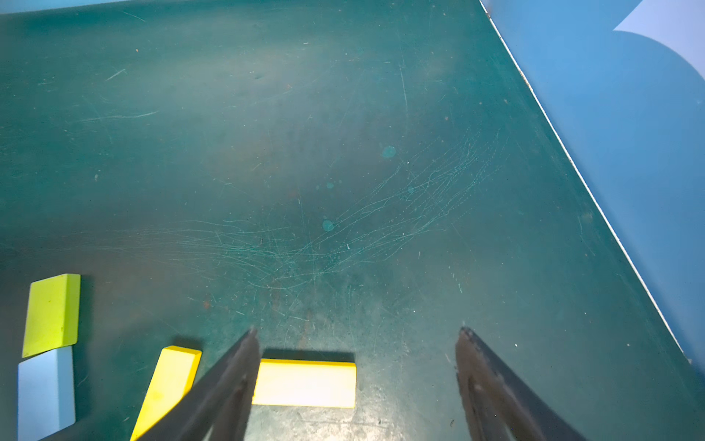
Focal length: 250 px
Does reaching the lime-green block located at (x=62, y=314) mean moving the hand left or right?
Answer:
left
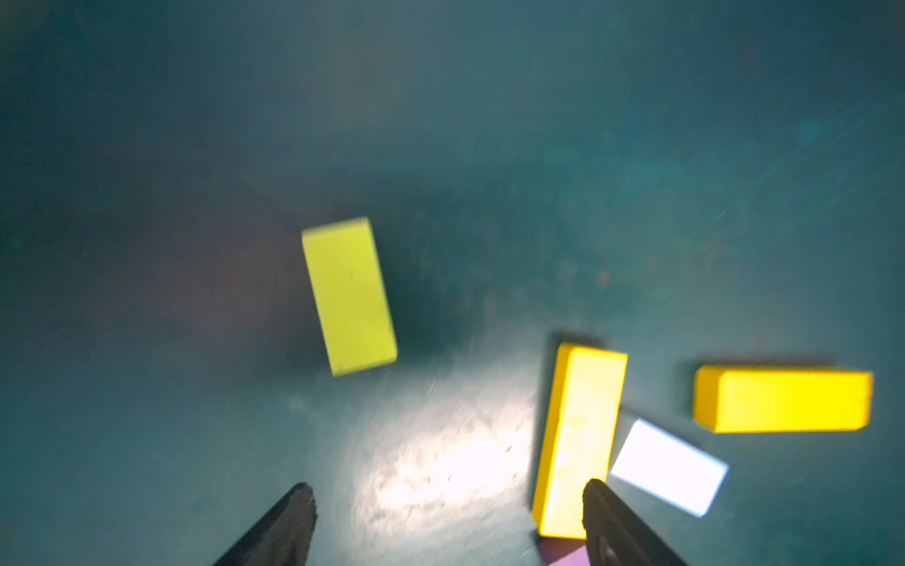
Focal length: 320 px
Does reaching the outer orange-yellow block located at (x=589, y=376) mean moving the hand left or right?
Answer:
right
